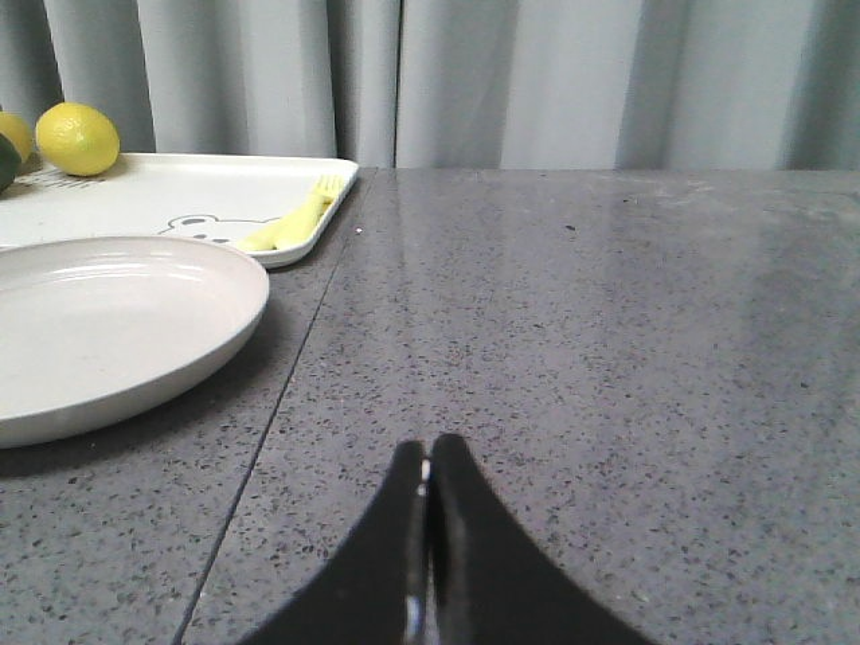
Along the direction of approach, how far does the faint printed bear at pixel column 203, row 225 lie ahead of the tips?
Options: 185.1 cm | 400.3 cm | 85.6 cm | 39.6 cm
39.6 cm
Tell me the sideways distance I'd have to cover to line up with the faint printed bear at pixel column 203, row 225.
Options: 17.5 cm right | 17.5 cm left
17.5 cm left
How far to go forward till I'm level with the small pale yellow fork at pixel column 293, row 222?
Options: 37.5 cm | 21.5 cm | 65.3 cm | 114.0 cm
37.5 cm
